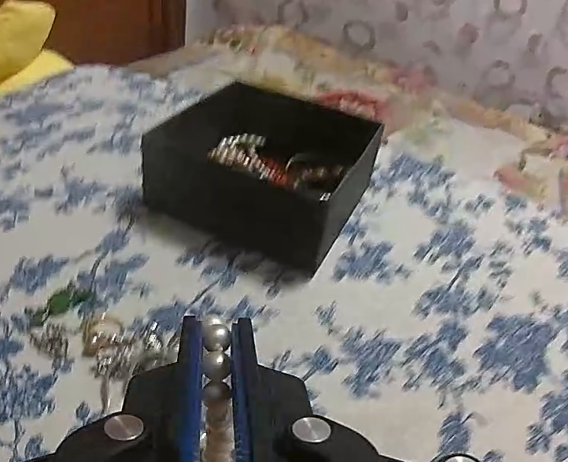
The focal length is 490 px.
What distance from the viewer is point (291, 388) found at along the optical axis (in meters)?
0.10

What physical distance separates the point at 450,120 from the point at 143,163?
1.12 m

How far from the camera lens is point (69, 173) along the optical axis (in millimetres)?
350

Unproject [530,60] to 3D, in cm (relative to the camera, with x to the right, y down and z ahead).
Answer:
(108.4, -70.9, 180.3)

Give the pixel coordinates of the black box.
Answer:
(257, 171)

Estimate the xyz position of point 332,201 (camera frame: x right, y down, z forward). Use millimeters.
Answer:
(27, -16, 266)

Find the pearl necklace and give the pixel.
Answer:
[216, 376]

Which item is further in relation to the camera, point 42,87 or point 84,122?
point 42,87

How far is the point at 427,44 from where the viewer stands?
1.97 metres

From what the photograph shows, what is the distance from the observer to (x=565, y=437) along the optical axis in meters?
0.22

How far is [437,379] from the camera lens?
0.24 meters

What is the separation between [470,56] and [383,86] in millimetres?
845

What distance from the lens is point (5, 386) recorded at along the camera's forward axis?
0.20m

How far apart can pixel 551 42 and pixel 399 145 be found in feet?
4.03

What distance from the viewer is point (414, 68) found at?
2.05 m

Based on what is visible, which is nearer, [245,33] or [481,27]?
[245,33]

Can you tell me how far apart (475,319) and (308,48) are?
4.322 ft

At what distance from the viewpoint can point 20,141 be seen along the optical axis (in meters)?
0.38

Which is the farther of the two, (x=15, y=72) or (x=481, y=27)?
(x=481, y=27)
